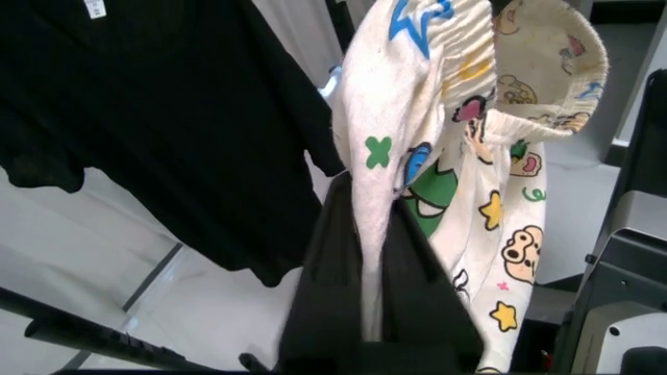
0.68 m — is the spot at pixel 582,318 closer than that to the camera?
yep
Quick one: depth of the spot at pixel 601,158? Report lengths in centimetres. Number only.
107.9
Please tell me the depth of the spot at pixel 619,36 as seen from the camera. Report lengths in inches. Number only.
53.6
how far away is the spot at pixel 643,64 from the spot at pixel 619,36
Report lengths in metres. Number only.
0.200
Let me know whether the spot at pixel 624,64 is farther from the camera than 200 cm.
nope
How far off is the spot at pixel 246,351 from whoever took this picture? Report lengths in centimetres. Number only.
110.8
